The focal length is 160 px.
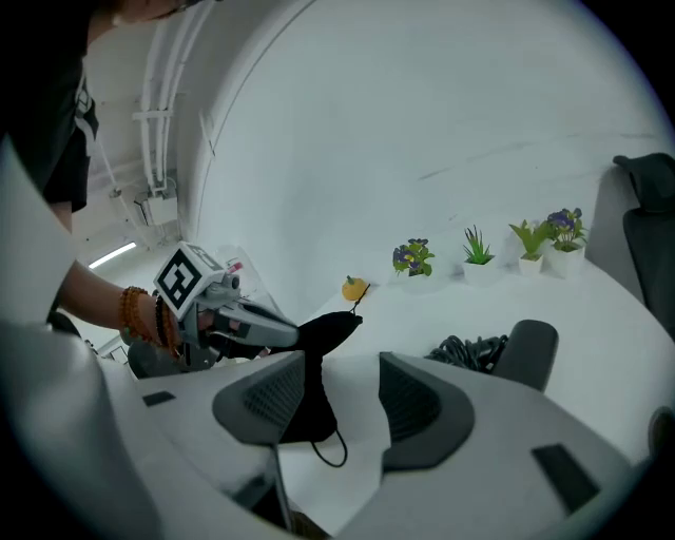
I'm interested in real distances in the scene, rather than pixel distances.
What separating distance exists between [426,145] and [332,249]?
1.654ft

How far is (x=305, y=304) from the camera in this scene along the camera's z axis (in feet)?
3.254

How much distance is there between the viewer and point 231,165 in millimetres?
877

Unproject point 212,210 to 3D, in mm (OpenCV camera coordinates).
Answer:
(-1388, -681, 1388)

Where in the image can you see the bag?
[322, 333]

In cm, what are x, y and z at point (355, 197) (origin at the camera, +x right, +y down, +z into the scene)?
(5.5, -26.3, 52.3)

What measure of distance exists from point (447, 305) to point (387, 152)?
462mm

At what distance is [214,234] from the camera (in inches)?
63.44

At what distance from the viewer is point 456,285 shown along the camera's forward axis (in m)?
0.389

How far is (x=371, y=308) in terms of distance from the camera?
1.603 feet

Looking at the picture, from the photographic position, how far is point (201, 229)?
1948 millimetres

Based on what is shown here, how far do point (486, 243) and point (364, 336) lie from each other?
16.84 inches

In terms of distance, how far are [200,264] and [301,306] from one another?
3.044 feet

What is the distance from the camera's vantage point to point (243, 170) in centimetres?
82.4

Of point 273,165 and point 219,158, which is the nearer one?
point 273,165

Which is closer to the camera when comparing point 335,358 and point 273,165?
point 335,358

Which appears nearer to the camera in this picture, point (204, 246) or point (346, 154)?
point (346, 154)

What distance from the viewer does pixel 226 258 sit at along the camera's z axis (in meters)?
1.114
